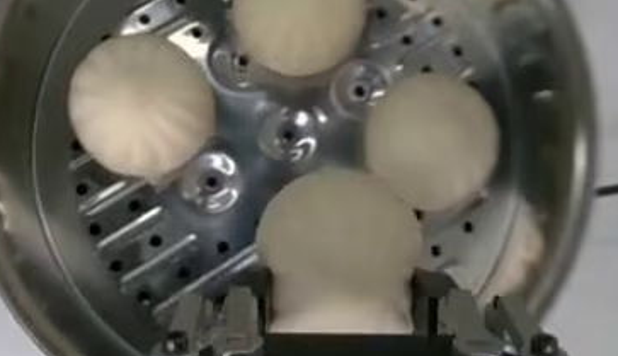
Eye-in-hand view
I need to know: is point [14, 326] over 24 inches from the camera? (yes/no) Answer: No.
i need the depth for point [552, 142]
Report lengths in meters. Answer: 0.286 meters.
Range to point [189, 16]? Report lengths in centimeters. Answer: 32.9 centimeters.
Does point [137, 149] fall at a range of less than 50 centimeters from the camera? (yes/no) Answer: Yes.
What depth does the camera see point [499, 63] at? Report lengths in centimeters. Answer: 32.2 centimeters.
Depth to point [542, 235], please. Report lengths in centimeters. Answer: 27.6 centimeters.
